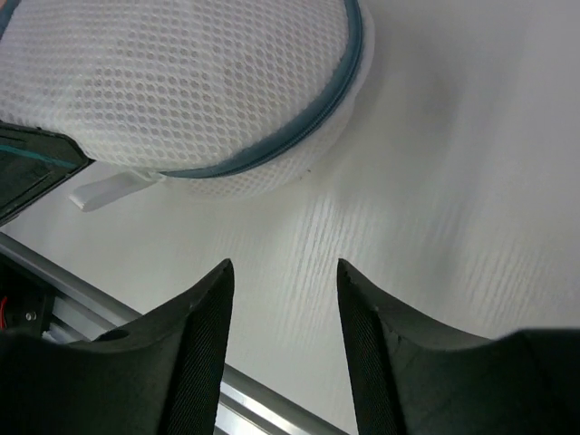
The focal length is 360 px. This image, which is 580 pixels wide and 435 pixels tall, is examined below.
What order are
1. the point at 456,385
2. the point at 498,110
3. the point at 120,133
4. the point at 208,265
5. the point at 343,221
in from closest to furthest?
the point at 456,385 < the point at 120,133 < the point at 498,110 < the point at 343,221 < the point at 208,265

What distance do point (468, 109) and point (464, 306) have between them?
119mm

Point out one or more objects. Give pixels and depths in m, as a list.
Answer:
- bag (181, 91): 0.138 m

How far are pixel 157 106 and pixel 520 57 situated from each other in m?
0.199

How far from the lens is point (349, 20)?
16.2 centimetres

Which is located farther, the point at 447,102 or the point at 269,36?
the point at 447,102

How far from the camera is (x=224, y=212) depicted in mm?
289

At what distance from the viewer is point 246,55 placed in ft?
0.473

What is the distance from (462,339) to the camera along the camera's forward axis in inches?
2.76

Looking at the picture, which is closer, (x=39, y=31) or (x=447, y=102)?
(x=39, y=31)

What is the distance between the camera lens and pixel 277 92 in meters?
0.147

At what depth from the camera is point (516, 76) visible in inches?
7.87

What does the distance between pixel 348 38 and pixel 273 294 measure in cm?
18.1

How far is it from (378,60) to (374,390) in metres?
0.213

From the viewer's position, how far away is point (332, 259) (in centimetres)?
24.9

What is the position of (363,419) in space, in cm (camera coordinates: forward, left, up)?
(9.8, -2.1, -5.6)

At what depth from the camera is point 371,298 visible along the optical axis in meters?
0.100

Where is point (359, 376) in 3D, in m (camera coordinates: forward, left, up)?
(0.104, -0.021, -0.047)
